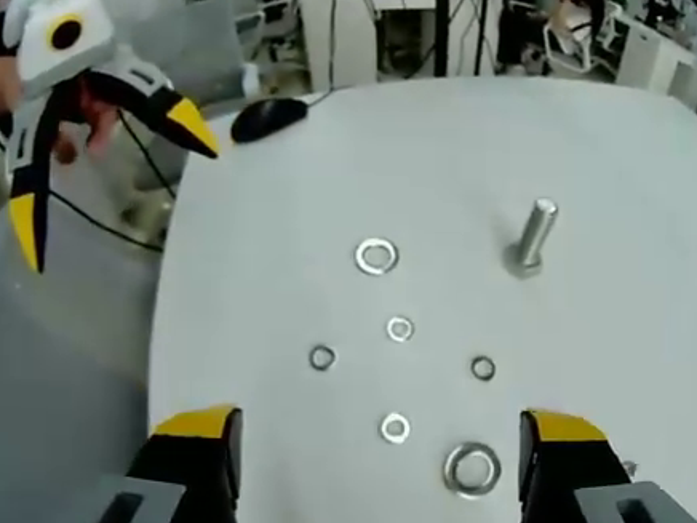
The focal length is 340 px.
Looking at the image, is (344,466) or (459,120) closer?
(344,466)

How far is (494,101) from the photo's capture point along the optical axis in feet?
1.403

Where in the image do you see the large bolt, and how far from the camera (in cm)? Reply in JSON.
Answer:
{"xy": [531, 234], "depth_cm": 21.4}

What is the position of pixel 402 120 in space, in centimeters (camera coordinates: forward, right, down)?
(39.8, 6.6, -17.7)

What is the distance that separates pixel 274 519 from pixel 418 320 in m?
0.164

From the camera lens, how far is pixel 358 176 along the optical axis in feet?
1.095

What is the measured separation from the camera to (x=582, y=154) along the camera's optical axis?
1.121 feet

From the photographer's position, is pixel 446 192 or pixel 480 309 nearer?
pixel 480 309

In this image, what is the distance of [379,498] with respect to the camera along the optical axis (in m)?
0.161

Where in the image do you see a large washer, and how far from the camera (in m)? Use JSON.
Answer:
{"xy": [472, 471], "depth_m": 0.163}

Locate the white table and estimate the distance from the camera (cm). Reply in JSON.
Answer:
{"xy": [640, 162], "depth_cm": 33.2}

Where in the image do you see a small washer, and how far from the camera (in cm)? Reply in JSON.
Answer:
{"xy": [394, 427], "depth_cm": 18.8}

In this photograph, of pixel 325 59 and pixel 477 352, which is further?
pixel 325 59

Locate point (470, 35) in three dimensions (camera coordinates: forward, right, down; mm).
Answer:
(1593, 703, -1340)

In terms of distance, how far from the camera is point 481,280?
245 mm

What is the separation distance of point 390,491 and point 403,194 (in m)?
0.248

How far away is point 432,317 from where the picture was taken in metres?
0.231

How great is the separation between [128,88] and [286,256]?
0.606 feet

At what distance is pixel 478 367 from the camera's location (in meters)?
0.205

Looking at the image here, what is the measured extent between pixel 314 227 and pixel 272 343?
0.361 feet

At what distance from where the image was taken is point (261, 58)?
7.761ft
